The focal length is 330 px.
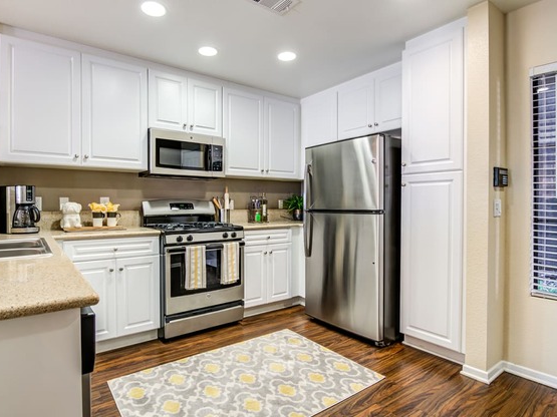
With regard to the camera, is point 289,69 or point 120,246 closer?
point 120,246

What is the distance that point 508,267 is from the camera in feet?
7.81

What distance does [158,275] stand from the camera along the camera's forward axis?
278 centimetres

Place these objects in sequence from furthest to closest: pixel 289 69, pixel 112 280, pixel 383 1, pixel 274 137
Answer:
1. pixel 274 137
2. pixel 289 69
3. pixel 112 280
4. pixel 383 1

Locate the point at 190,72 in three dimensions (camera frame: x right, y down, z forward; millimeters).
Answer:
(-859, -1318, 3207)

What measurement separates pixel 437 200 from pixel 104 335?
8.91ft

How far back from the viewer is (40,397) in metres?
0.84

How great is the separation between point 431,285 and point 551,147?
119cm

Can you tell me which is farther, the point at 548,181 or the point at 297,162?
the point at 297,162

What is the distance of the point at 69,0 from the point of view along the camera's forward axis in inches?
80.9

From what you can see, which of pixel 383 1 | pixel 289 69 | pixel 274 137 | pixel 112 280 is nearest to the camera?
pixel 383 1

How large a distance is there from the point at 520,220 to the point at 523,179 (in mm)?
271

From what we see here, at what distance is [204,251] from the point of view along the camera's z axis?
9.62 feet

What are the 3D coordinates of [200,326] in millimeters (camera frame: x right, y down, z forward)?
(-696, 1043, 2932)

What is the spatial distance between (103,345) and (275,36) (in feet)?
9.02

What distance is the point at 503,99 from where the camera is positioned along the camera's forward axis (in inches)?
92.6

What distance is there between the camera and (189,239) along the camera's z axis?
2.86m

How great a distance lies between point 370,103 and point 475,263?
174 centimetres

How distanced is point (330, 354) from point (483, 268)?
4.06 ft

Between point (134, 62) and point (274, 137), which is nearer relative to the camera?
point (134, 62)

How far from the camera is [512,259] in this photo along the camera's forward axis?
2.36 m

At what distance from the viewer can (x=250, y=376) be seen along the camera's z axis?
87.1 inches

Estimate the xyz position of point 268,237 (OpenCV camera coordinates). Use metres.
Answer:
(-0.11, 0.30, 3.49)
